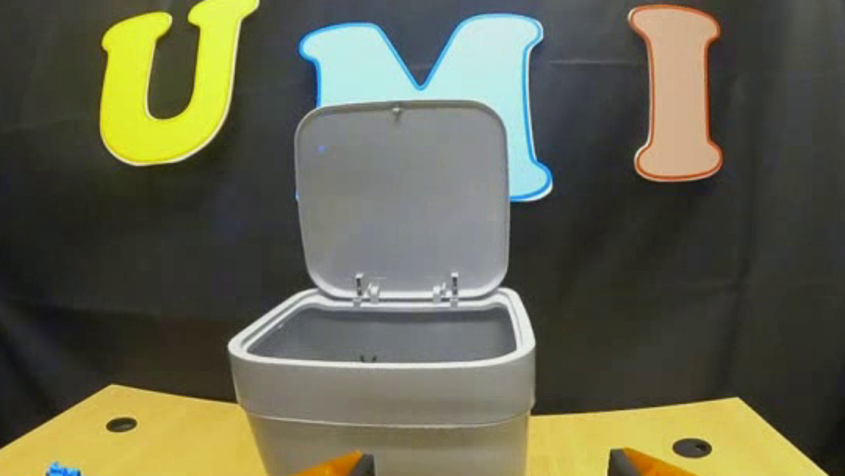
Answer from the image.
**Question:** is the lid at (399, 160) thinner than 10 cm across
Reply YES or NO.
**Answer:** NO

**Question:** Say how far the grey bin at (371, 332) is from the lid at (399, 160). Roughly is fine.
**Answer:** about 19 cm

